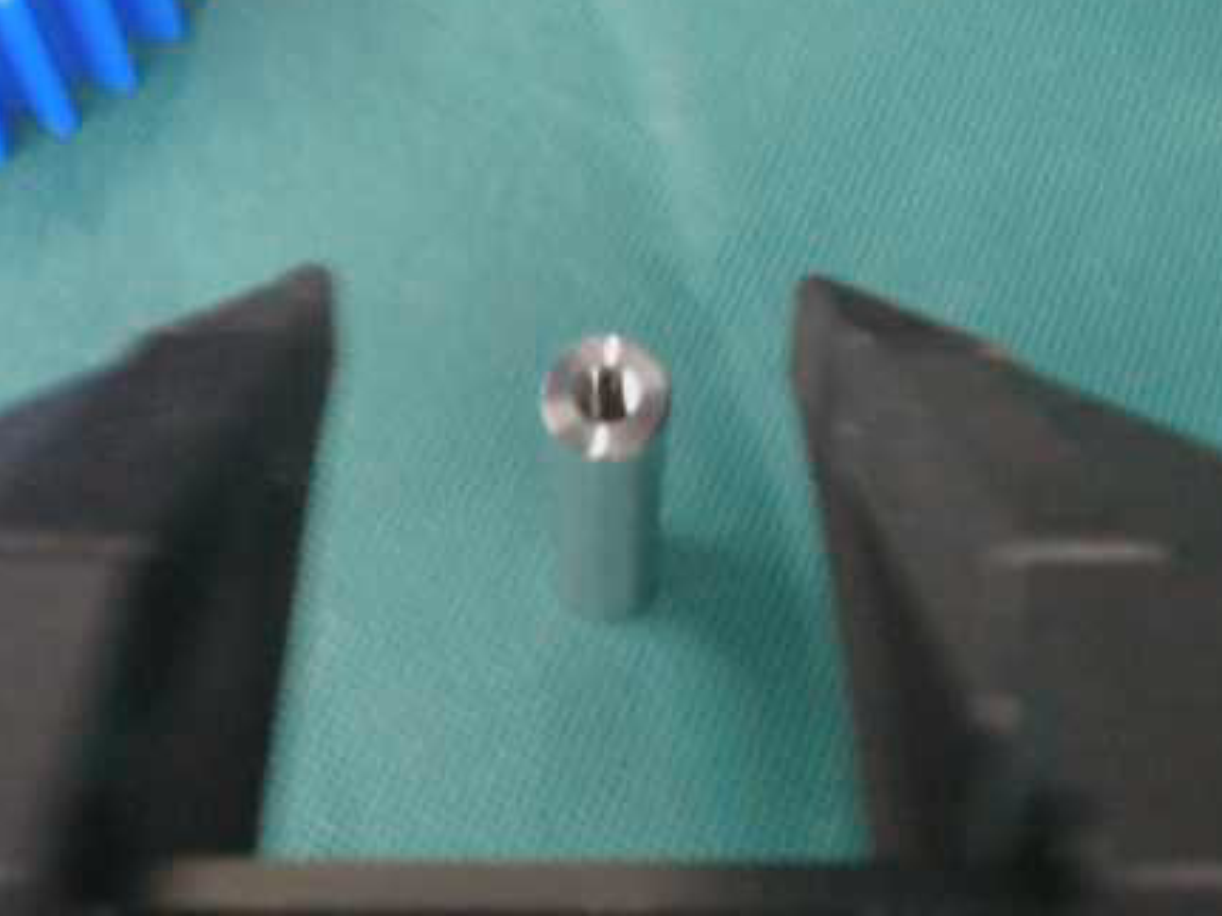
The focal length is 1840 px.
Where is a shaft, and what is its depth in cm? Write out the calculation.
Position in the image: (602, 477)
Endpoints: (554, 477), (659, 477)
Size in the image = 659 - 554 = 105 px
Physical size ≈ 1.0 cm
Depth = focal length × physical size / size in the image = 1840 × 1.0 / 105 = 17.5 cm
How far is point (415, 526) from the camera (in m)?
0.209
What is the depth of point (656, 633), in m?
0.202
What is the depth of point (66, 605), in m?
0.093
